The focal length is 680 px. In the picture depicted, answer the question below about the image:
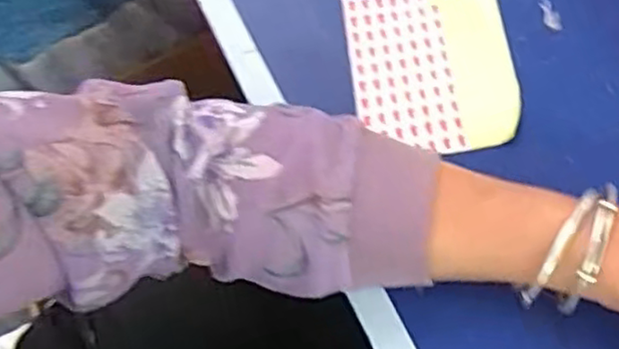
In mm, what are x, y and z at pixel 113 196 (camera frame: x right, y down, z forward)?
(-82, 8, 324)

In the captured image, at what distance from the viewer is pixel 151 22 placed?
0.730 m

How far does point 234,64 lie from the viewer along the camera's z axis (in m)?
0.460

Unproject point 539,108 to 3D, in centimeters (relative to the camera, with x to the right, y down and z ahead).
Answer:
(14.2, -4.0, 40.3)

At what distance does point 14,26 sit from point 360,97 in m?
0.393

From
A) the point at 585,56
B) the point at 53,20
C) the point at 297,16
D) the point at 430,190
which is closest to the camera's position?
the point at 430,190

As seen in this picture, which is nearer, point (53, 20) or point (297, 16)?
point (297, 16)

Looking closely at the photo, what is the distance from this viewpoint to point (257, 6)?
48.0 centimetres

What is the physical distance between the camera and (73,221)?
0.311 m

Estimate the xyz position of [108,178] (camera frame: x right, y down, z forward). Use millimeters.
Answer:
(-85, 0, 326)

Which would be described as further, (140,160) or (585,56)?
(585,56)

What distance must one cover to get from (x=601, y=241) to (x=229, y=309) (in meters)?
0.306

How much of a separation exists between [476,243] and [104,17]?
1.658 ft

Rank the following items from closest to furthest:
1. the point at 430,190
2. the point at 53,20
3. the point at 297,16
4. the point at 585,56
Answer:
the point at 430,190, the point at 585,56, the point at 297,16, the point at 53,20

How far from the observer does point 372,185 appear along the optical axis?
1.097 ft

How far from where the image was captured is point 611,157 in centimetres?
37.3

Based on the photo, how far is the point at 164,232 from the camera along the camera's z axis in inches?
13.73

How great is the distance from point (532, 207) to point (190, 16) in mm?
514

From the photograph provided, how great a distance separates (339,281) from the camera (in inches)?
14.26

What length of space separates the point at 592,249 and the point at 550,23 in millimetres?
177

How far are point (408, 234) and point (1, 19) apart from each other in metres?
0.487

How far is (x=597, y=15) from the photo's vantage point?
1.344 ft

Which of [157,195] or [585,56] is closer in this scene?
[157,195]
